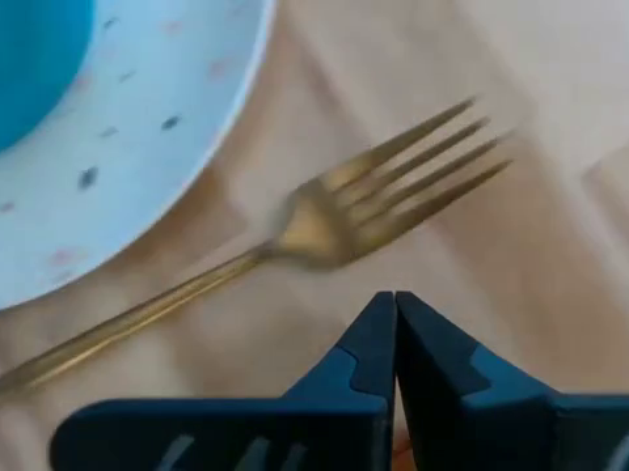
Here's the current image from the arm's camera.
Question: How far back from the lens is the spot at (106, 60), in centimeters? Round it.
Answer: 14 cm

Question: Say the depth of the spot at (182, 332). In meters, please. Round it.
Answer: 0.13 m

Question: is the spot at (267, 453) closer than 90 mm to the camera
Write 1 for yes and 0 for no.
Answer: 1

